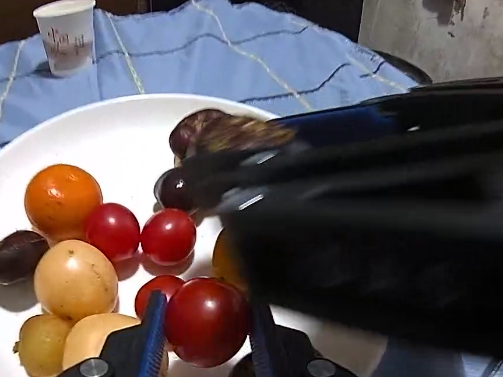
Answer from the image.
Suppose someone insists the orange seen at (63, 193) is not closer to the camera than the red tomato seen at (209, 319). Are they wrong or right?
Right.
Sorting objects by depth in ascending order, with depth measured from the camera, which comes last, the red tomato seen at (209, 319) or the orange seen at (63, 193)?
The orange.
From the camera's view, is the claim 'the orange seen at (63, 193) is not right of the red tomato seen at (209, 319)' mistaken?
No.
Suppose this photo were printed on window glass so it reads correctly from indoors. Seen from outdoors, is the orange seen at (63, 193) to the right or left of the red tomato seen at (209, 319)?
Right.
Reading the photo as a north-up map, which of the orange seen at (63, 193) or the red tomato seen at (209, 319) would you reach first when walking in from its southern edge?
The red tomato.
